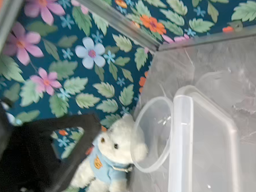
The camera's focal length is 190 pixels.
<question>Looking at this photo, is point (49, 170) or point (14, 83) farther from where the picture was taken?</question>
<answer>point (14, 83)</answer>
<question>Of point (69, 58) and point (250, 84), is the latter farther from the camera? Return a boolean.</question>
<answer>False</answer>
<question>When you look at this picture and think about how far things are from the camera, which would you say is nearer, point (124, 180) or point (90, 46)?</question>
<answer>point (124, 180)</answer>
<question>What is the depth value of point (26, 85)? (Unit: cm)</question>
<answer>66</answer>
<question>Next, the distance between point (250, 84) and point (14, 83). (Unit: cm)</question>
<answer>62</answer>
